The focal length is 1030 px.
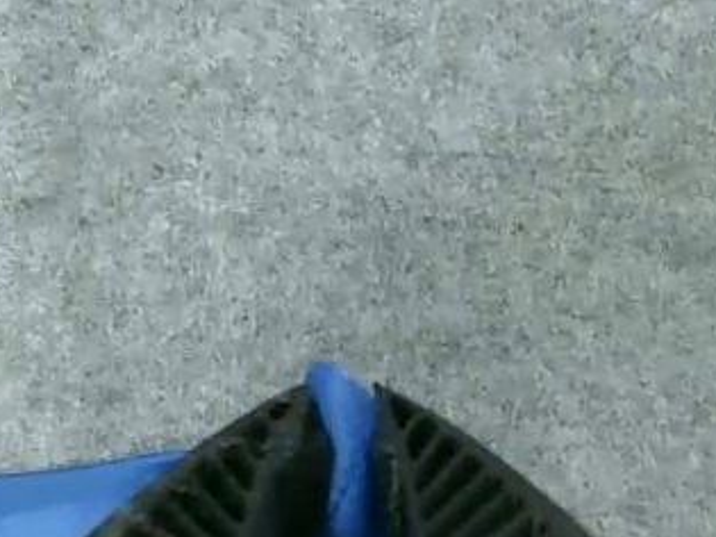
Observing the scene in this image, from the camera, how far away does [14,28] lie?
289 millimetres

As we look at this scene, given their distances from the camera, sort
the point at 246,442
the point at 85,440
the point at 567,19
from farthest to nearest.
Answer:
the point at 567,19, the point at 85,440, the point at 246,442

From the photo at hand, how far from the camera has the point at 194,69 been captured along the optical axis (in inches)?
11.41

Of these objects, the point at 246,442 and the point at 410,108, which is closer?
the point at 246,442

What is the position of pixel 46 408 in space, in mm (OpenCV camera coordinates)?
(-81, 36, 268)

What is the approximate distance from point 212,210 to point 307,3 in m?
0.066

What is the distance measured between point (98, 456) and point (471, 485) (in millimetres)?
171

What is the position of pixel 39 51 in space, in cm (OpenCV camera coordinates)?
(-8.7, -6.0, 28.8)

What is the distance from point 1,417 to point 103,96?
9.0 centimetres

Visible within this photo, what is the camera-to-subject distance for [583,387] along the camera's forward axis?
27.7 centimetres

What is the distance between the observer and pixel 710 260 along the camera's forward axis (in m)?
0.286

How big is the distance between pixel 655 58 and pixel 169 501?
0.759ft

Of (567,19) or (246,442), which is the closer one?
(246,442)

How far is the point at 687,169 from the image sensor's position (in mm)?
292

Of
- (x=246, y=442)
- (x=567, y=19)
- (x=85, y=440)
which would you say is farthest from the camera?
(x=567, y=19)

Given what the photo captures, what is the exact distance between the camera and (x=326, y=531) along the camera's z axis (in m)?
0.134

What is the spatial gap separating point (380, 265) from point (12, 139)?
105 millimetres

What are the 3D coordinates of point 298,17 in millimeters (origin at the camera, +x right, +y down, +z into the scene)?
(-17, -71, 295)

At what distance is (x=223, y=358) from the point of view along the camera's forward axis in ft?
0.896

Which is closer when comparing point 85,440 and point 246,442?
point 246,442

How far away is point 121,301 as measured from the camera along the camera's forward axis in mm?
275

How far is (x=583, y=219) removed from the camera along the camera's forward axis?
0.942 feet

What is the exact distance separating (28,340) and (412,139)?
11.7 centimetres
